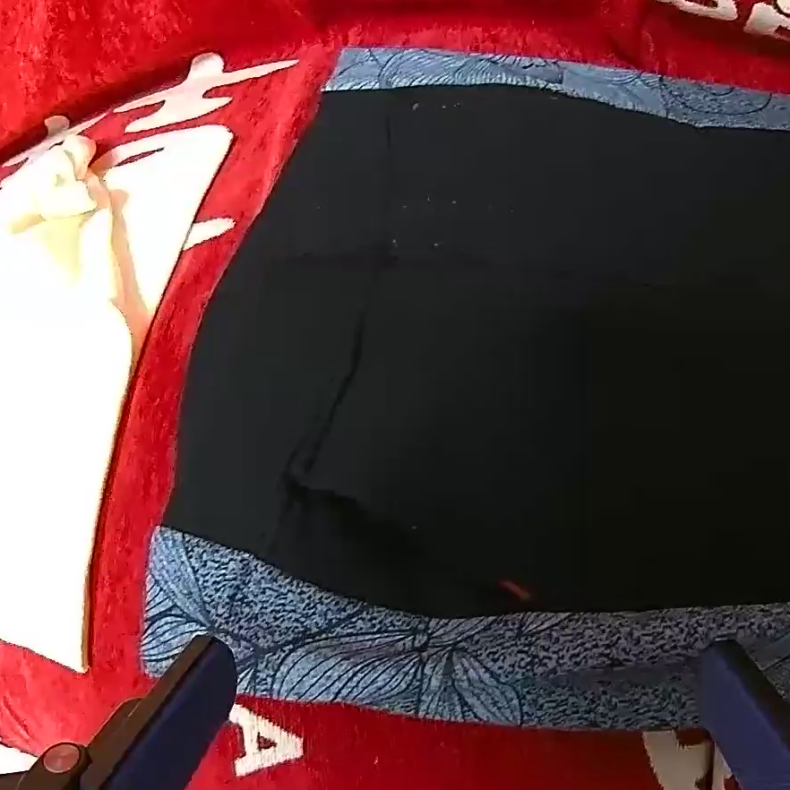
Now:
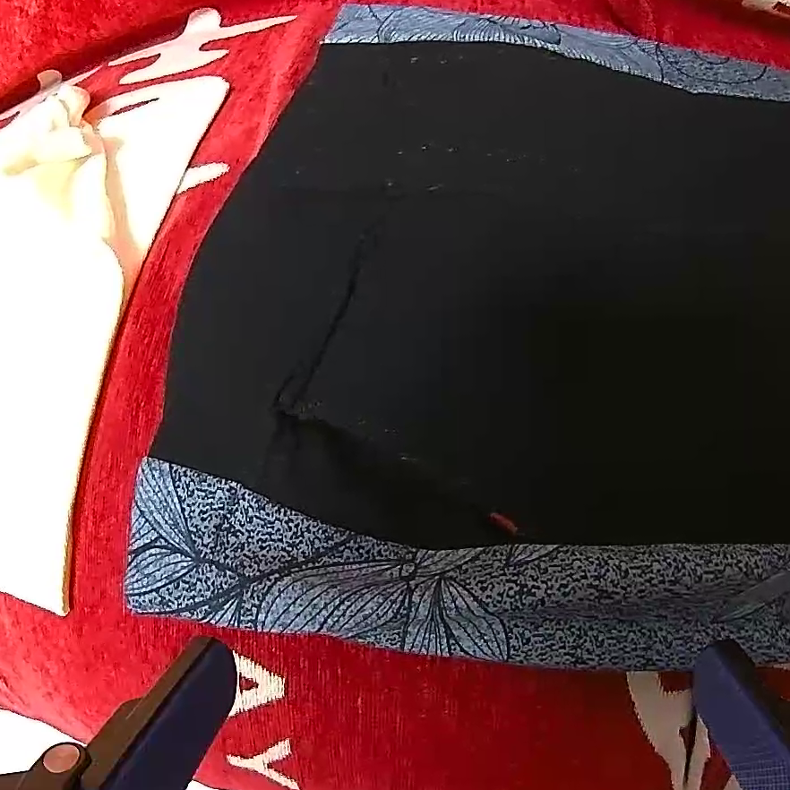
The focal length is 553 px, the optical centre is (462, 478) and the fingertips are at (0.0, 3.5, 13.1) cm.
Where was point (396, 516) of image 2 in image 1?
[407, 586]
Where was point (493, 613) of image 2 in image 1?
[506, 682]
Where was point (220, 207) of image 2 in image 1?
[226, 265]
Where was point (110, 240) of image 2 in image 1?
[117, 300]
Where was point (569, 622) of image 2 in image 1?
[581, 688]
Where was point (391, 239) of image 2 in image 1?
[395, 301]
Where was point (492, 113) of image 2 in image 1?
[495, 161]
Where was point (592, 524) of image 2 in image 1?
[604, 590]
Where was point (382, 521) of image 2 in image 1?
[393, 592]
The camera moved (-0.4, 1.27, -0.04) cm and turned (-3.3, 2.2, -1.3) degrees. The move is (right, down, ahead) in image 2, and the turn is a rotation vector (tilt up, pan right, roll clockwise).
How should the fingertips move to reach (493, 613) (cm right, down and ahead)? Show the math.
In image 1: (506, 682)
Lens distortion: too large to triangulate
Depth ≈ 17.3 cm
Right of the camera = (x - centre x) × depth / focal length = (493 - 462) × 17.3 / 553 = 1.0 cm
Down from the camera = (y - centre y) × depth / focal length = (613 - 478) × 17.3 / 553 = 4.2 cm
Offset = (right, down, depth) - fingertips = (1.0, 4.2, 17.3) - (0.0, 3.5, 13.1) = (1.0, 0.7, 4.2) cm
Would closing now pinch that exact spot? no
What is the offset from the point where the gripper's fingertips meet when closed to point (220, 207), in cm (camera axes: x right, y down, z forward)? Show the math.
In image 1: (226, 265)
Lens distortion: too large to triangulate
Depth ≈ 23.6 cm
Right of the camera ≈ -12.2 cm
Down from the camera ≈ -13.7 cm
Offset = (right, down, depth) - fingertips = (-12.2, -13.7, 23.6) - (0.0, 3.5, 13.1) = (-12.2, -17.2, 10.5) cm
Would closing now pinch that exact spot? no
